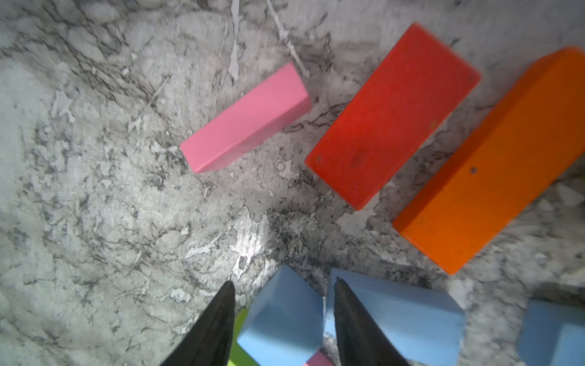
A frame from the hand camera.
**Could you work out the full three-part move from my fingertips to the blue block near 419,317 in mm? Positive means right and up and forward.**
[64, -12, -2]

